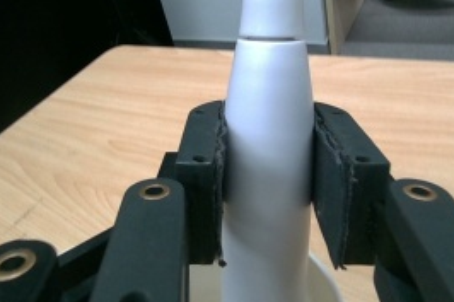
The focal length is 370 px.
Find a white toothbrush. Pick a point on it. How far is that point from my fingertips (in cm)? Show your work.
Where the fingertips would meet: pixel (263, 137), depth ~ 11.2 cm
White toothbrush: pixel (267, 127), depth ~ 8.9 cm
Ahead = object depth - fingertip depth = 8.9 - 11.2 = -2.3 cm
Right of the fingertips ~ -0.1 cm
Down from the fingertips ~ -0.4 cm
Distance = sqrt(ahead**2 + right**2 + down**2) = sqrt((-2.3)**2 + (-0.1)**2 + (-0.4)**2) = 2.3 cm
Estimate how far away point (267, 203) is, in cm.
9.2
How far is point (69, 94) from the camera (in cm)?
46.8
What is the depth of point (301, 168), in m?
0.093
